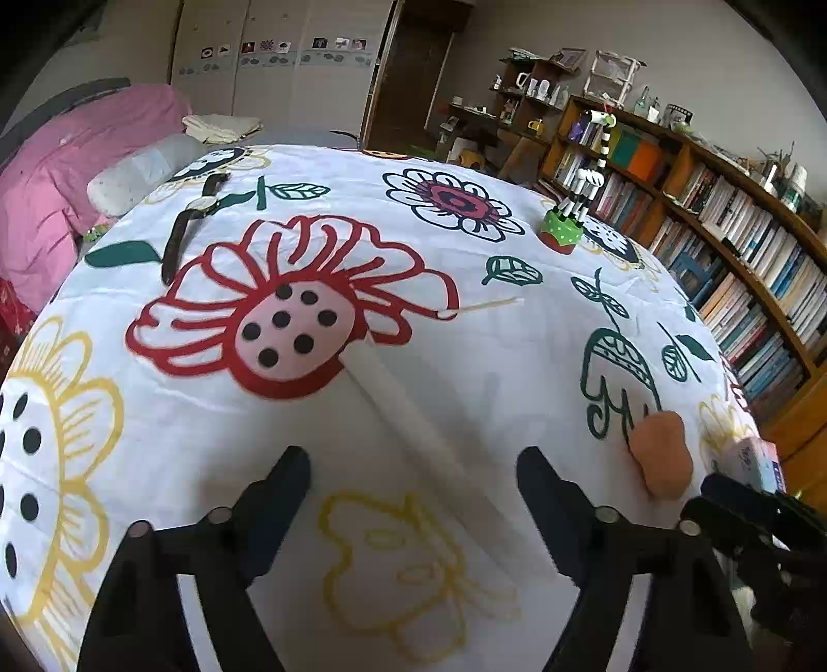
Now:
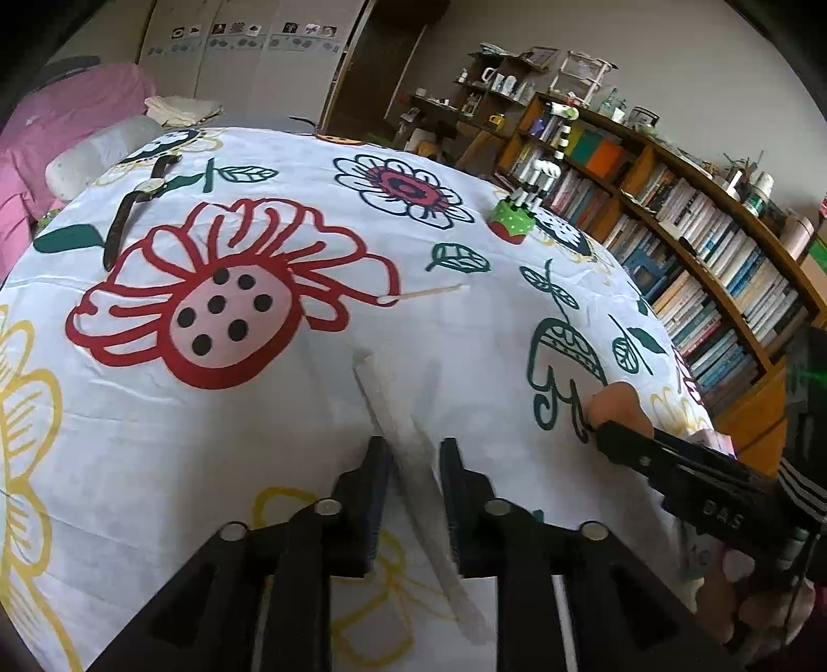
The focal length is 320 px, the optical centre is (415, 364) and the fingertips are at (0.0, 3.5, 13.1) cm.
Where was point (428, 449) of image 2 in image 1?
[487, 458]
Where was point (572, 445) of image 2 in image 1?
[623, 454]
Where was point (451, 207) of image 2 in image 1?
[501, 219]
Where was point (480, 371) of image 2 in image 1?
[536, 382]
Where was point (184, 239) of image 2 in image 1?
[243, 255]
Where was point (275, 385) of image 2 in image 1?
[342, 397]
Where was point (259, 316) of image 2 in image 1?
[324, 330]
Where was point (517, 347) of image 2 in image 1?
[570, 358]
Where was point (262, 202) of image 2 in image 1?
[317, 219]
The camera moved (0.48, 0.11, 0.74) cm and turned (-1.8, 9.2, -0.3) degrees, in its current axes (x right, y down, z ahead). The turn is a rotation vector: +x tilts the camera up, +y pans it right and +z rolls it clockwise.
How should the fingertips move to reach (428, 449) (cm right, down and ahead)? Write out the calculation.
Match in image 1: (487, 458)
Lens distortion: small
Without the rotation = (487, 458) rotated by (1.8, -9.2, 0.3) degrees = (434, 445)
Parallax in x = 434 - 428 = 6 px, too small to triangulate
Depth: about 13.7 cm
Right of the camera: about 0.5 cm
Down from the camera: about 3.8 cm
From the fingertips = (right, down, depth) - fingertips = (0.5, 3.8, 13.7) - (0.0, 3.5, 13.1) = (0.5, 0.3, 0.6) cm
Between the fingers? maybe
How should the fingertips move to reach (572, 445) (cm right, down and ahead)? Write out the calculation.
Match in image 1: (623, 454)
Lens distortion: too large to triangulate
Depth: about 17.1 cm
Right of the camera: about 9.4 cm
Down from the camera: about 4.9 cm
From the fingertips = (right, down, depth) - fingertips = (9.4, 4.9, 17.1) - (0.0, 3.5, 13.1) = (9.4, 1.4, 4.0) cm
Between the fingers? no
